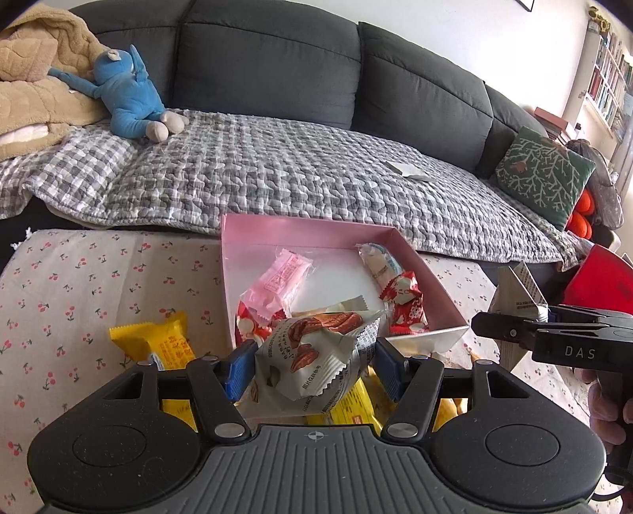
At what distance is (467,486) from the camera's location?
4.0cm

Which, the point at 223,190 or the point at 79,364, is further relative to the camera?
the point at 223,190

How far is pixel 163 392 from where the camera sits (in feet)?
0.259

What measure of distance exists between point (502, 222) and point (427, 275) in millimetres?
395

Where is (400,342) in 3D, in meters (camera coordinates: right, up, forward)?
(0.078, -0.065, 0.266)

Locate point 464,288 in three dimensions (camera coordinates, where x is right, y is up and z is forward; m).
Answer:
(0.245, -0.024, 0.448)

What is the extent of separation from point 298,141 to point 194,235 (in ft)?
1.229

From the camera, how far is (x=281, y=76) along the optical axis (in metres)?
0.703

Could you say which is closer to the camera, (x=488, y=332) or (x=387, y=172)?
(x=488, y=332)

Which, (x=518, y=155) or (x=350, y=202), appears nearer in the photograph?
(x=350, y=202)

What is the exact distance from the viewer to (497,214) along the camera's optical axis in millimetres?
609

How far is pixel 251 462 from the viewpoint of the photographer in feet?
0.167

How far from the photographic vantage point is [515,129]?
1.016m

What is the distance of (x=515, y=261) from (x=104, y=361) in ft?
2.545

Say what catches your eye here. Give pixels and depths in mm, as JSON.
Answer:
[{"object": "green cushion", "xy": [545, 174], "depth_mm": 849}, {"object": "pink box", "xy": [300, 233], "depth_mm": 395}, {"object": "checked blanket", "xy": [276, 174], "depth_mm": 430}, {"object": "white pecan snack packet", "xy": [312, 356], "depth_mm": 120}, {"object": "blue plush toy", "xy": [126, 99], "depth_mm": 457}]

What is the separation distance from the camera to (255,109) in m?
0.723

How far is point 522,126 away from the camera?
1.019 m

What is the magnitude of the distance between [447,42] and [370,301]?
127.3 cm
